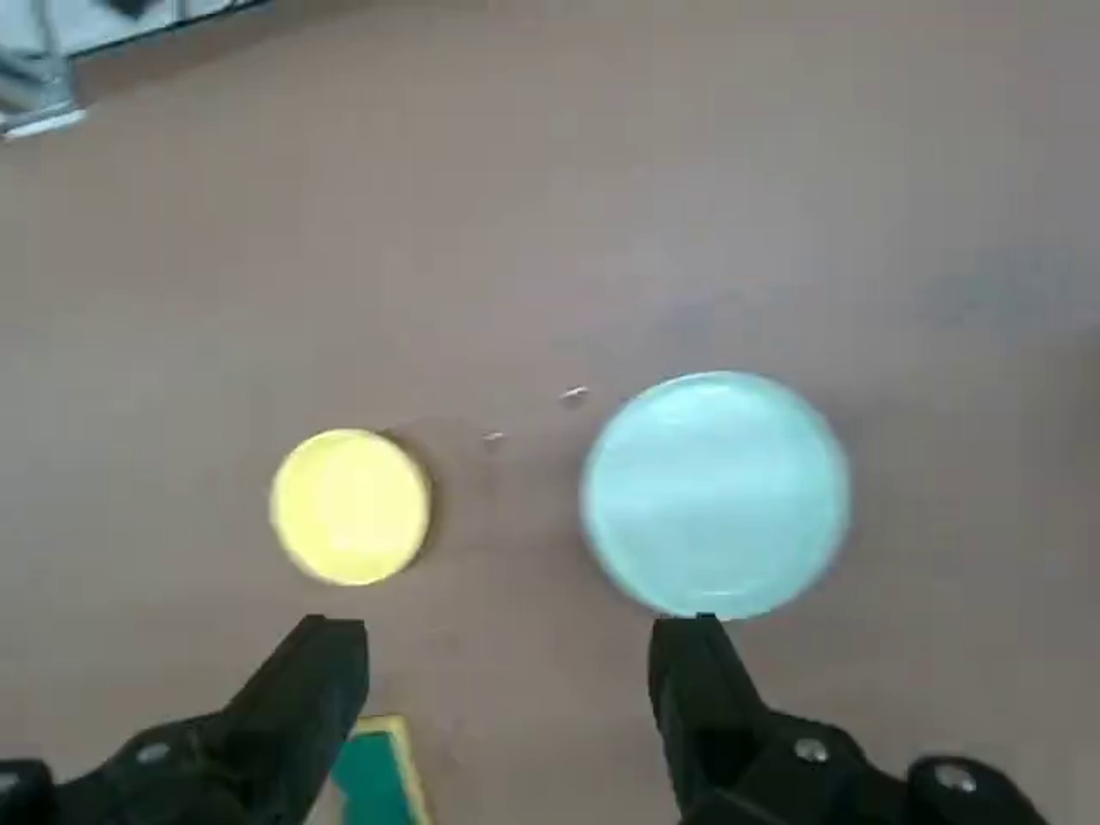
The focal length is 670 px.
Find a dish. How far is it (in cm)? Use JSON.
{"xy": [353, 506], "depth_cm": 53.6}
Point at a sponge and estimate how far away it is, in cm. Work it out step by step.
Position in the image: (382, 776)
Opposite edges: (337, 785), (415, 766)
Span in pixels = √((415 - 337)² + (785 - 766)²) = 80 px
True span ≈ 6.8 cm
Depth = focal length × true span / span in pixels = 670 × 6.8 / 80 = 57.0 cm
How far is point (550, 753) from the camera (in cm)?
53.9
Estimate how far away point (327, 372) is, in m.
0.535
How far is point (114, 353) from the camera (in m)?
0.561
